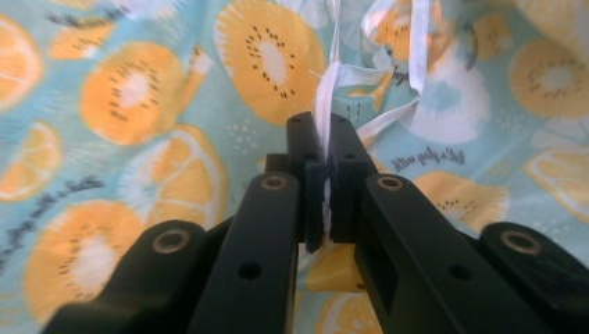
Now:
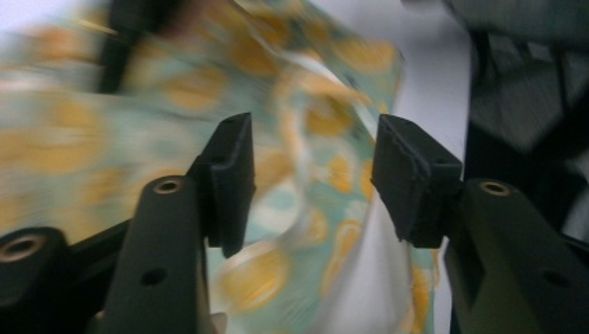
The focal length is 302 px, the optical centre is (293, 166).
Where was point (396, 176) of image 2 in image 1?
on the gripper
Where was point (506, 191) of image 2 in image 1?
on the gripper
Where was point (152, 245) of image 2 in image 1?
on the gripper
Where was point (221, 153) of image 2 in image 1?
on the gripper
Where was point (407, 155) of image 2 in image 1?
on the gripper
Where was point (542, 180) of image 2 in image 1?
out of view
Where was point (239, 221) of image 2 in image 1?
on the gripper
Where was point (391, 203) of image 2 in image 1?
on the gripper
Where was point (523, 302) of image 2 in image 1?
on the gripper
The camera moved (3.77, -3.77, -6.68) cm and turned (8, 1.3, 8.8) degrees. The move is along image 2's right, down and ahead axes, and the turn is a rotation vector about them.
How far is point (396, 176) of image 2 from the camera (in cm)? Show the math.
In image 1: it moves with the camera, so can't triangulate
Estimated depth ≈ 9.9 cm
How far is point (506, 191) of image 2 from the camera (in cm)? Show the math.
In image 1: it moves with the camera, so can't triangulate
Estimated depth ≈ 7.7 cm
